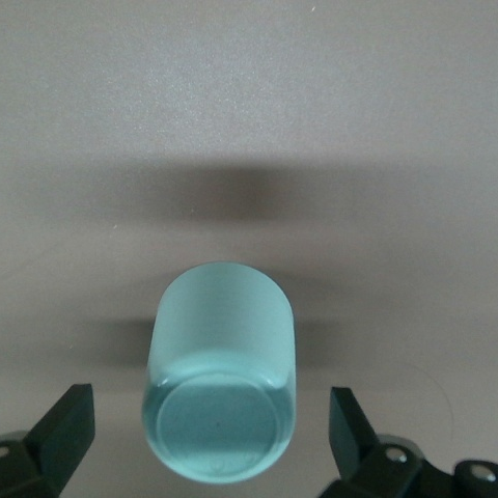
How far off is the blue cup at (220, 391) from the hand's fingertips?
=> 2.6 centimeters
